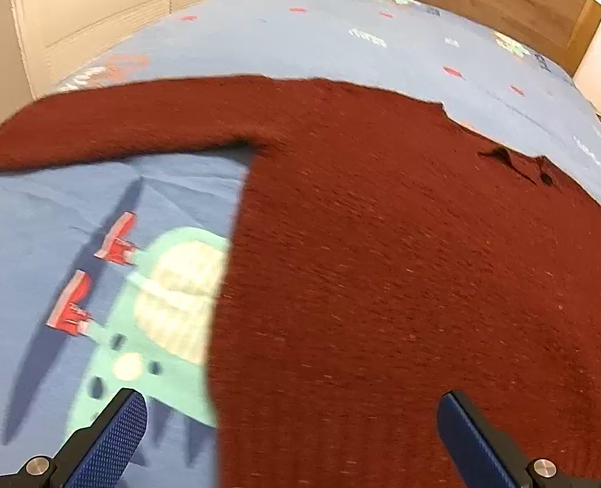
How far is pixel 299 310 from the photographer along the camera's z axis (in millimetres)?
217

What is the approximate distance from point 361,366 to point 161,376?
124 mm

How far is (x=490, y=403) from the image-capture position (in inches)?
7.62

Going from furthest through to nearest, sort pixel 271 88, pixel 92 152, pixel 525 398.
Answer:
pixel 271 88
pixel 92 152
pixel 525 398

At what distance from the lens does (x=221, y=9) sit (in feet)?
2.260

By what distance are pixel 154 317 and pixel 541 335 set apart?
294 mm

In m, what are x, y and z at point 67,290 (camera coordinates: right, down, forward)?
(-0.172, 0.029, 0.217)

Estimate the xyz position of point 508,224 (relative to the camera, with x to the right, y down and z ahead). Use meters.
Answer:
(0.203, -0.024, 0.300)

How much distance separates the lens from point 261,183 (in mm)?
271

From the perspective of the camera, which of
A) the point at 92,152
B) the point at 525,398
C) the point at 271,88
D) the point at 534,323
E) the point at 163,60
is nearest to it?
the point at 525,398

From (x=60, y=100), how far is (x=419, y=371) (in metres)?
0.523

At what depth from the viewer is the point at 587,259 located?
11.60 inches

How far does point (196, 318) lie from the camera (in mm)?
218

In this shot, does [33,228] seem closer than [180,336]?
No

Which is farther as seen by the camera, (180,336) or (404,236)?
(404,236)

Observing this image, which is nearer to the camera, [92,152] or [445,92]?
[92,152]

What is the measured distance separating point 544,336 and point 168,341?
0.286 metres

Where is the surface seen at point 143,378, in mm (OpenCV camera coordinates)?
(-97, 81, 189)

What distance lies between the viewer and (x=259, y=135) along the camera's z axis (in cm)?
30.3

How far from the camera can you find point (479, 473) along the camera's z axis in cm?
6.8

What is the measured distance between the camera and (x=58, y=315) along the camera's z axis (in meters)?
0.204

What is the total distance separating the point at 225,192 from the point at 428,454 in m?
0.246

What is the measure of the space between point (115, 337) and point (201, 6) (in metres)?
0.855
